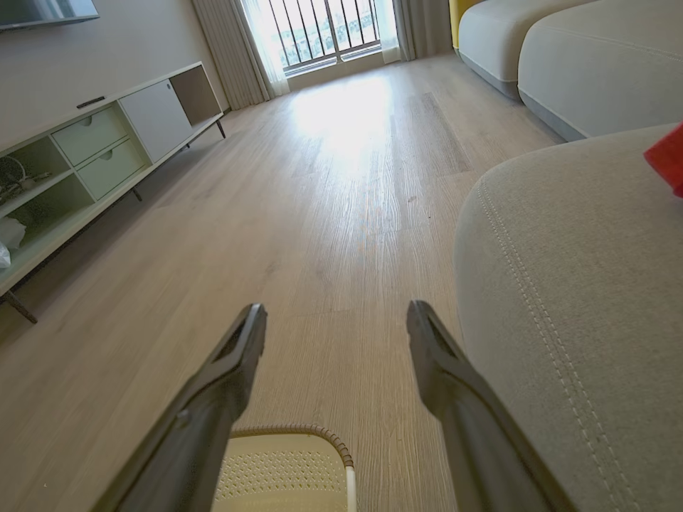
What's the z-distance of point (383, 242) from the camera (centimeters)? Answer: about 94.6 cm
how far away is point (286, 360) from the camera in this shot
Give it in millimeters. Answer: about 711 mm
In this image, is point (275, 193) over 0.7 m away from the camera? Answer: yes
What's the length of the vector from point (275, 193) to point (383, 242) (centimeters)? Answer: about 63.4 cm
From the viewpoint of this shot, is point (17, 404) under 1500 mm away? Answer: yes
